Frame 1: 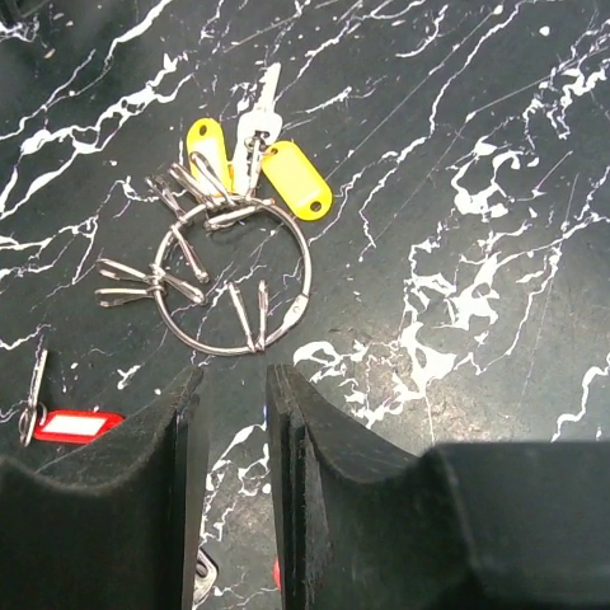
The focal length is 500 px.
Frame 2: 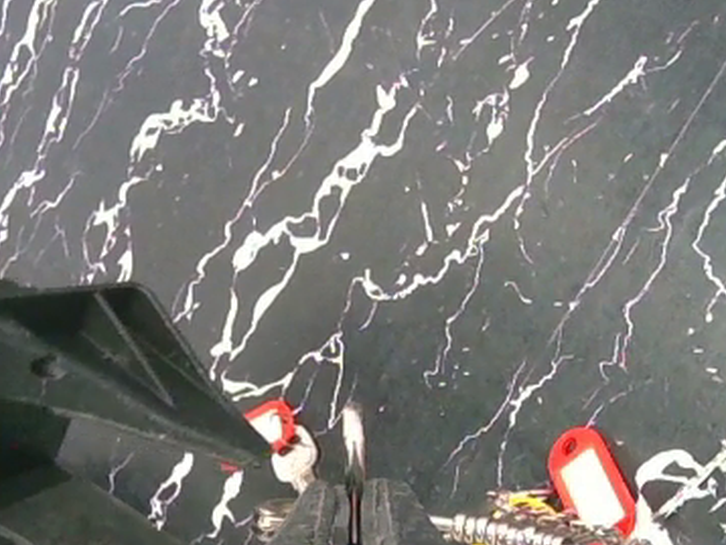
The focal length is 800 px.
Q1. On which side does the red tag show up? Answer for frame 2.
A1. Right

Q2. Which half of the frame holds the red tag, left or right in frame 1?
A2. Left

